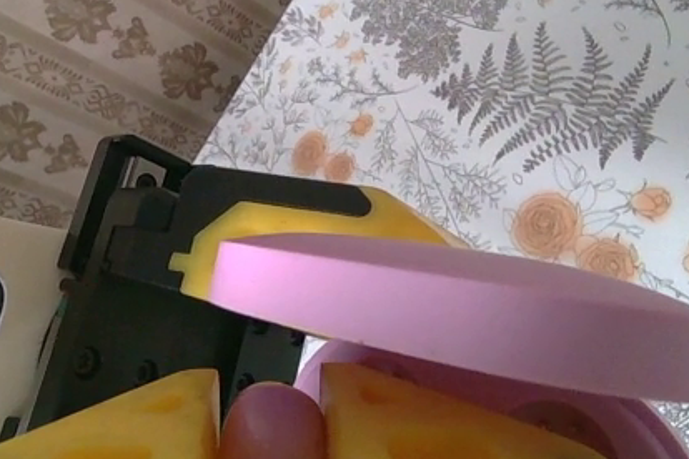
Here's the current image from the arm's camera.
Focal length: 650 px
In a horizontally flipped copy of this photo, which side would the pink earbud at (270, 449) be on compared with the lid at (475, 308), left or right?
Right.

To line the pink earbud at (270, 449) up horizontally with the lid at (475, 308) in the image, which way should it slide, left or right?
Right.

